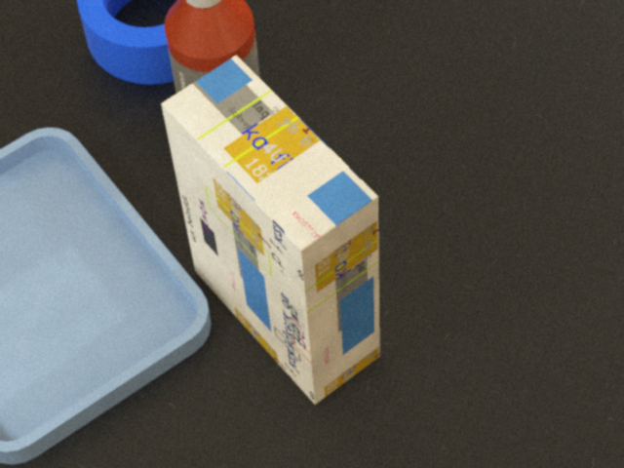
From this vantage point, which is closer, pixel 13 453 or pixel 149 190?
pixel 13 453

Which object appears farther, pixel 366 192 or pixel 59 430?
pixel 59 430

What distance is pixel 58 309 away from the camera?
118.9 cm

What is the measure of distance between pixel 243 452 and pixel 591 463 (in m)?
0.243

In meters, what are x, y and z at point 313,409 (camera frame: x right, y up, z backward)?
(0.001, -0.126, -1.141)

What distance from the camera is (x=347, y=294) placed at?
3.443ft

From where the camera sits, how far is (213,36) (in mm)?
1163

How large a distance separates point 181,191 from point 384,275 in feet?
0.595

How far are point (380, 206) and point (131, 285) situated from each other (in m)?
0.200

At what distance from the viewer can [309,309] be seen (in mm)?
1026

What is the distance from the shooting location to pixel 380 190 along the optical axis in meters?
1.237

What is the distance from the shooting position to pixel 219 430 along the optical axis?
113.6 centimetres

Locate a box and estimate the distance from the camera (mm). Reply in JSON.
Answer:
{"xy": [278, 226], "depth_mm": 971}

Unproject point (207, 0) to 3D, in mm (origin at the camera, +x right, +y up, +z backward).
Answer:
(-75, 167, -1143)

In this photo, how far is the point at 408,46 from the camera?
131.0 centimetres

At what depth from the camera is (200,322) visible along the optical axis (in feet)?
3.799

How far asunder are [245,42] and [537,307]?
0.955 ft

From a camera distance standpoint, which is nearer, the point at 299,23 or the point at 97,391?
the point at 97,391
